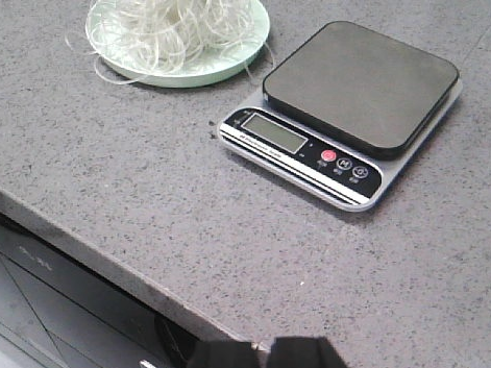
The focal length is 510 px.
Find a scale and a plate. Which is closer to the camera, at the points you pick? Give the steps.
Scale: at (336, 120), depth: about 41.9 cm
Plate: at (214, 67), depth: about 49.7 cm
Compare the depths: 41.9 < 49.7
Closer: scale
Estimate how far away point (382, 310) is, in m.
0.356
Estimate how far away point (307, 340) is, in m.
0.108
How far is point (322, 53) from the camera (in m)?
0.471
